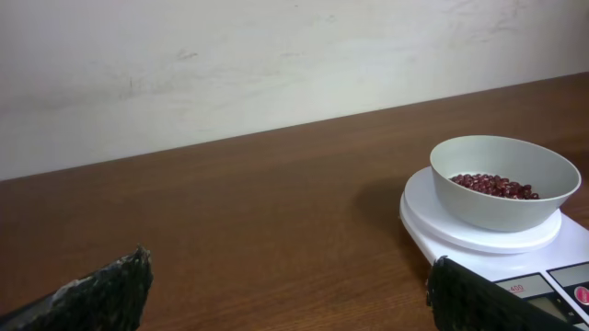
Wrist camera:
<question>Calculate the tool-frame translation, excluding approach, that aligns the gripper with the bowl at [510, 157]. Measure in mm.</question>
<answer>Right: 234 millimeters, then down: 61 millimeters.</answer>
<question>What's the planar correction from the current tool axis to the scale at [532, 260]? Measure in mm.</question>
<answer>Right: 209 millimeters, then down: 117 millimeters.</answer>
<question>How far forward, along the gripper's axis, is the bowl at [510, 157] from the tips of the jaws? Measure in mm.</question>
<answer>223 millimeters.</answer>
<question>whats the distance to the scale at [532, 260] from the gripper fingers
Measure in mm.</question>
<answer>271 millimeters.</answer>
